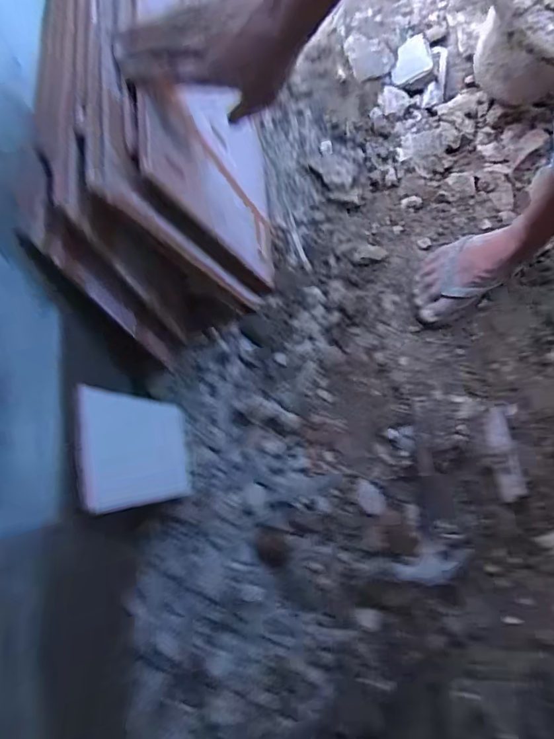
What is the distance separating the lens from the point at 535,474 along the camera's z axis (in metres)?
0.809

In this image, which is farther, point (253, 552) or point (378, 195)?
point (378, 195)

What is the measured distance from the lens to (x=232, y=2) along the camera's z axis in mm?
457

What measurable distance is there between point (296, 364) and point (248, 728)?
55.5 cm

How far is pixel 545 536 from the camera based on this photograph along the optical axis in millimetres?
798

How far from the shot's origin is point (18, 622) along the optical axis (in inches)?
18.41

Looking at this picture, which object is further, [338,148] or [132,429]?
[338,148]

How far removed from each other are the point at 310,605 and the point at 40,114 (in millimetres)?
728

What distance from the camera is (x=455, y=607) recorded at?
2.466ft

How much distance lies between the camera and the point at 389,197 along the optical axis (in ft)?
2.915

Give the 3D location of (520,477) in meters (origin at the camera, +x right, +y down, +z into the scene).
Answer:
(0.404, 0.179, 0.802)

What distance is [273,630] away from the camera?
744 millimetres

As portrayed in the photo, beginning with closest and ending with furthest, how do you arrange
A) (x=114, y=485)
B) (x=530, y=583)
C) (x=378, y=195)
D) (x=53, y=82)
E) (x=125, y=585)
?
(x=53, y=82) → (x=114, y=485) → (x=125, y=585) → (x=530, y=583) → (x=378, y=195)

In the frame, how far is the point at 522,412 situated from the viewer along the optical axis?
0.810 m

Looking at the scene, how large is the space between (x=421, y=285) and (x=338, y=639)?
1.895ft

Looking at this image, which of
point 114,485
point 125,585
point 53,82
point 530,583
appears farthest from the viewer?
point 530,583

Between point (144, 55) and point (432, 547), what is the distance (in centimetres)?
75.6

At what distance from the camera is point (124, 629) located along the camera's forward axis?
698 mm

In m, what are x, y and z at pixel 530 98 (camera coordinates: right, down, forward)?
(0.453, -0.483, 0.863)

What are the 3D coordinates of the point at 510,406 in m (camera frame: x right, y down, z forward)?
(0.390, 0.063, 0.809)

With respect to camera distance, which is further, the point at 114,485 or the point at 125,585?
the point at 125,585

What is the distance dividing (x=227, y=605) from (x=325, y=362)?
41.3cm

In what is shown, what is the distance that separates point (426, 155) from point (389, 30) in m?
0.286
